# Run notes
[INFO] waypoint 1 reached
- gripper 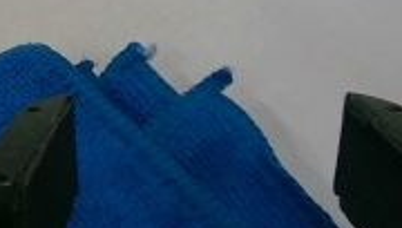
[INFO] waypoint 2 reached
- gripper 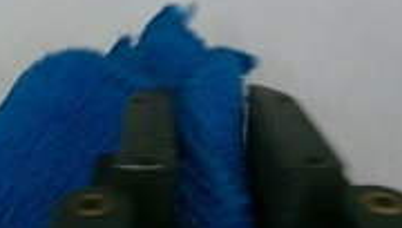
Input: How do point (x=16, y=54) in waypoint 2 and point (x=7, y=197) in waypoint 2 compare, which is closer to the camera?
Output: point (x=7, y=197) in waypoint 2
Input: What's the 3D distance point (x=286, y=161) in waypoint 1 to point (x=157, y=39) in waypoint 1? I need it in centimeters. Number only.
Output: 6.2
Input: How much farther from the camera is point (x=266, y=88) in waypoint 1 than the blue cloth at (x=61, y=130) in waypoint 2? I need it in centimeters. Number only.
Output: 5.8
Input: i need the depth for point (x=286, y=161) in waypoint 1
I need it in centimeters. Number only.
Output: 14.4
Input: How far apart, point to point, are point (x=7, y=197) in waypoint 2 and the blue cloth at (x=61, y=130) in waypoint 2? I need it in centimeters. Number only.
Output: 1.7
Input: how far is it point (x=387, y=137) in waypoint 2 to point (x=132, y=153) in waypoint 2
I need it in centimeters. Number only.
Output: 9.2
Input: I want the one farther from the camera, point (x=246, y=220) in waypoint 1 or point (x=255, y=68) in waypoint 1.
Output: point (x=255, y=68) in waypoint 1
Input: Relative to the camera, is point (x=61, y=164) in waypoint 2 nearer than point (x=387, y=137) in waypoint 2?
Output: Yes.
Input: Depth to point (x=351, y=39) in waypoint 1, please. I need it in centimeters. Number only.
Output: 16.3
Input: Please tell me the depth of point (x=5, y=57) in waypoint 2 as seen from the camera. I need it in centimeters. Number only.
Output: 15.1
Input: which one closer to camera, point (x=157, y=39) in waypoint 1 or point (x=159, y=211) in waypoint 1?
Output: point (x=159, y=211) in waypoint 1
